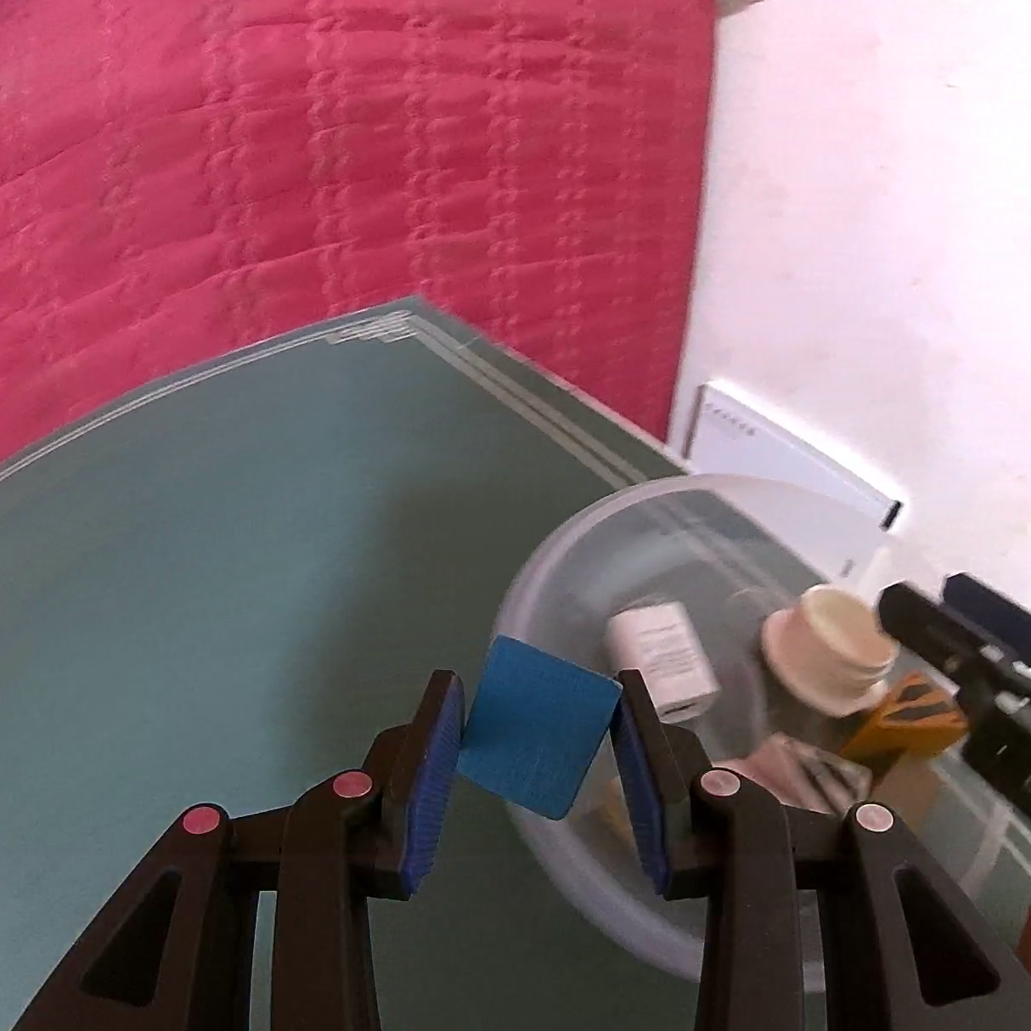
Query: How wide is the blue block @ column 539, row 719 where the fingers would close on it, in centimeters? Just the number.
Result: 2.9
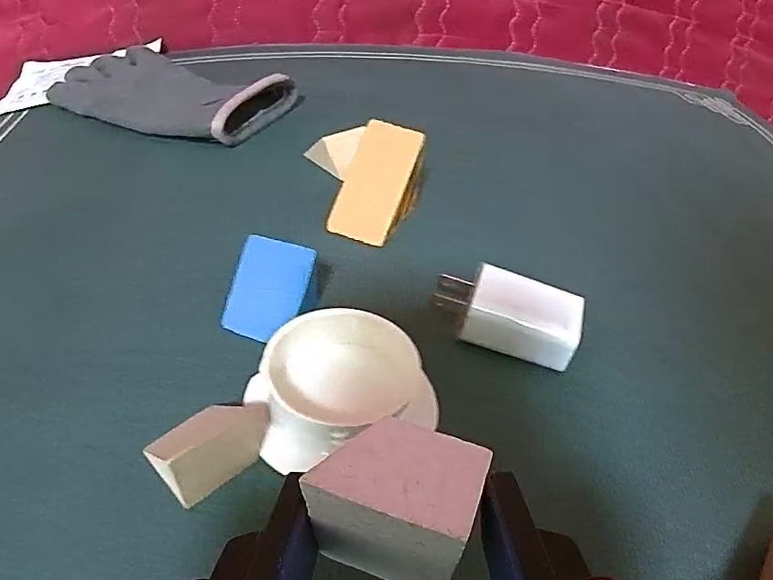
Query: How wide is the white charger @ column 511, row 313 where the fingers would close on it, in centimeters? Just the number.
Result: 3.1
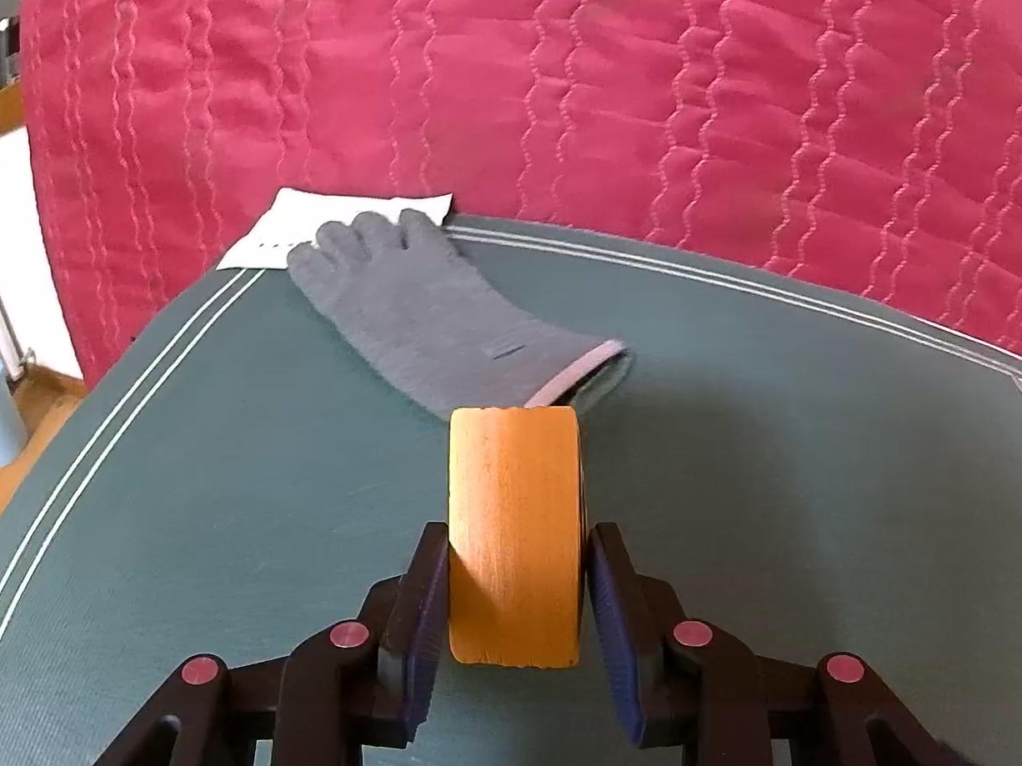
Query: How wide is the orange wooden block @ column 515, row 477 where the fingers would close on it, in centimeters? Just the number.
Result: 2.8
